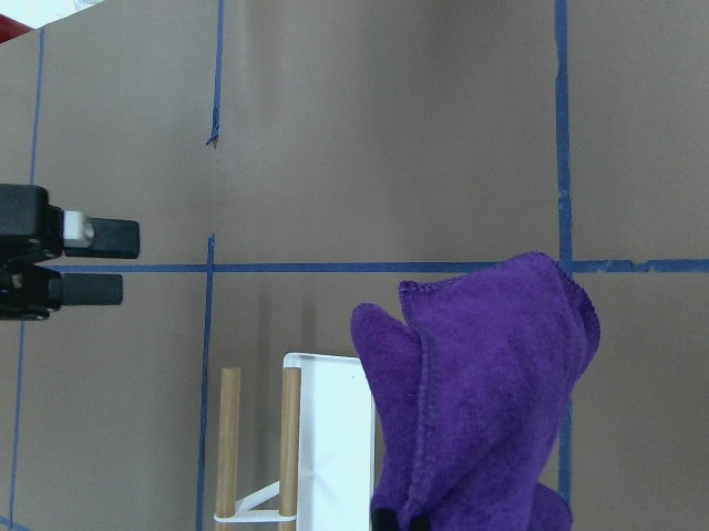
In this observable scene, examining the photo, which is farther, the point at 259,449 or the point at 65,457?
the point at 65,457

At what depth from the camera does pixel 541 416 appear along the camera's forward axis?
0.171 metres

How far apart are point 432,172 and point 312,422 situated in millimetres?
284

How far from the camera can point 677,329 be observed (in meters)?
0.384

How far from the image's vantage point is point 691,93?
390 mm

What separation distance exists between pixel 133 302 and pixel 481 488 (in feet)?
2.075

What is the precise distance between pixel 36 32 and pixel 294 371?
809 mm

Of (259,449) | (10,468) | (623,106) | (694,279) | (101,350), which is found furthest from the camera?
(10,468)

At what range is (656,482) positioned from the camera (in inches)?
15.12

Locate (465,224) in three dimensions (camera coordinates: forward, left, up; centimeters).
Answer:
(47.1, -10.1, 3.7)

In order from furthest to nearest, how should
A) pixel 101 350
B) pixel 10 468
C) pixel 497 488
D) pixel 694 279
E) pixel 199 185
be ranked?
1. pixel 10 468
2. pixel 101 350
3. pixel 199 185
4. pixel 694 279
5. pixel 497 488

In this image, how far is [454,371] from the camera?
0.169 meters

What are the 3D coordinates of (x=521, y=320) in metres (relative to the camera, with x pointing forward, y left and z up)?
(0.189, -0.061, -0.021)

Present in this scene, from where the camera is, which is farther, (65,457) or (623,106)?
(65,457)

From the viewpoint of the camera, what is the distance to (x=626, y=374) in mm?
399

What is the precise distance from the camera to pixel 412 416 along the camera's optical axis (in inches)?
6.25

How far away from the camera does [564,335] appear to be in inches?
7.72

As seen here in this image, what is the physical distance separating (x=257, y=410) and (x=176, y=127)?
37.8 centimetres

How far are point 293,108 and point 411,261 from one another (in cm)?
22.9

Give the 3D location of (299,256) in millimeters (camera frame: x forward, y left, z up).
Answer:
(561, 62, 8)

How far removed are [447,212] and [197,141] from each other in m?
0.350

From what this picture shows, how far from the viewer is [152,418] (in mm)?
656

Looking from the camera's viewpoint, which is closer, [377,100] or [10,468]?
[377,100]
